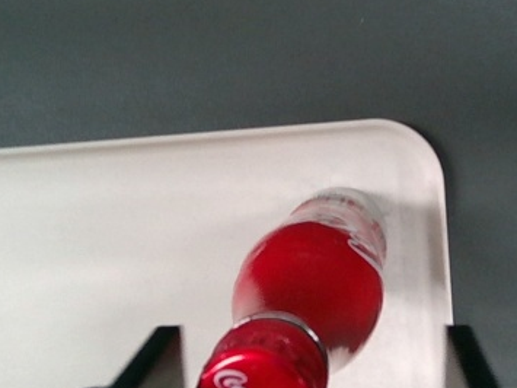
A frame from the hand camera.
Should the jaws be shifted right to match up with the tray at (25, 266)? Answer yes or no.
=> no
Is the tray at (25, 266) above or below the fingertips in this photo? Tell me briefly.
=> In the photo, the tray at (25, 266) is above the fingertips.
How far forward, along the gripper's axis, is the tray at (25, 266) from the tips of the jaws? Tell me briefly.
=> Approximately 14.9 cm.
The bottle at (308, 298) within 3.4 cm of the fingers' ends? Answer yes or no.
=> yes
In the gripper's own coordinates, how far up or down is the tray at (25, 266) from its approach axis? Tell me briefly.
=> It's 2.8 cm down in the gripper's frame.
